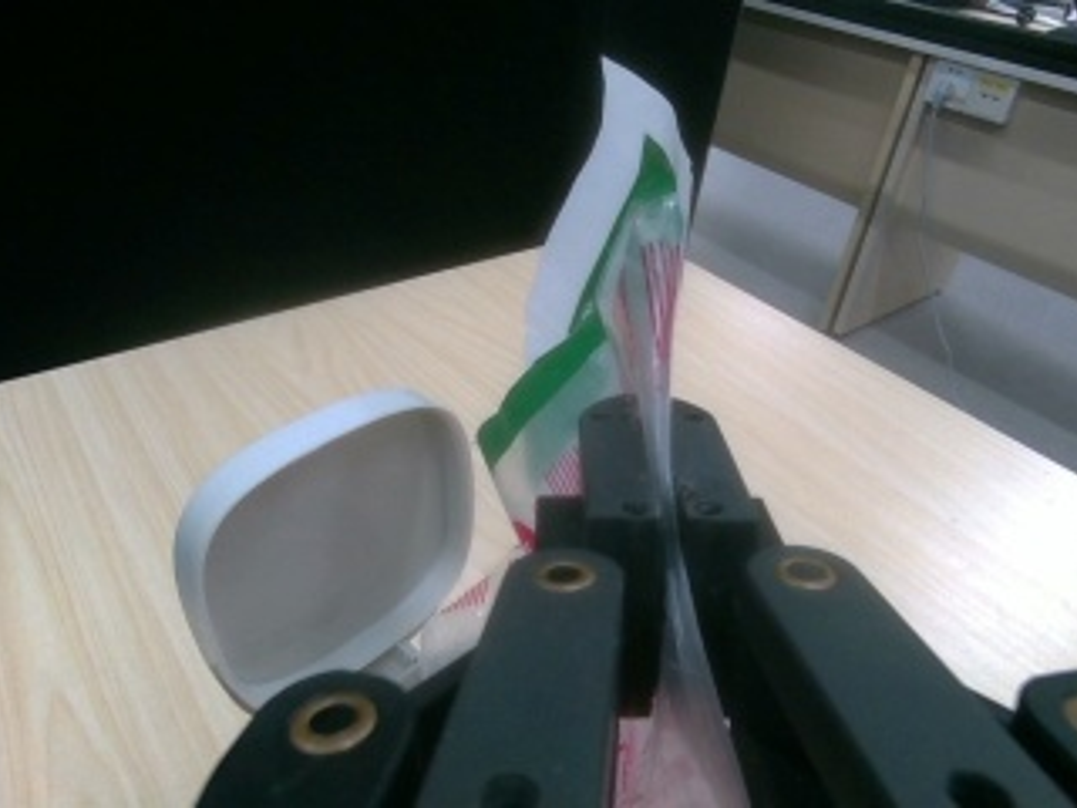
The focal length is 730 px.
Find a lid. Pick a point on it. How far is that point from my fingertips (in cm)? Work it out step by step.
Where the fingertips would meet: at (629, 446), depth ≈ 11.2 cm
Lid: at (331, 526), depth ≈ 16.9 cm
Ahead = object depth − fingertip depth = 16.9 − 11.2 = 5.7 cm
Right of the fingertips ≈ -6.4 cm
Down from the fingertips ≈ 2.2 cm
Total distance = √(ahead² + right² + down²) = √(5.7² + (-6.4)² + 2.2²) = 8.8 cm
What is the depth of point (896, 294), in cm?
186.9
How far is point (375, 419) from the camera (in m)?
0.160
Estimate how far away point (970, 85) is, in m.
1.385
